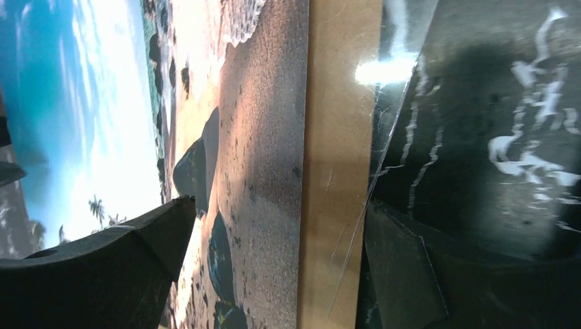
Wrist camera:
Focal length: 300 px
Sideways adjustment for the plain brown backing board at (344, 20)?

right 3.3cm

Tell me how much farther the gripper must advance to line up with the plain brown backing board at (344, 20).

5.6cm

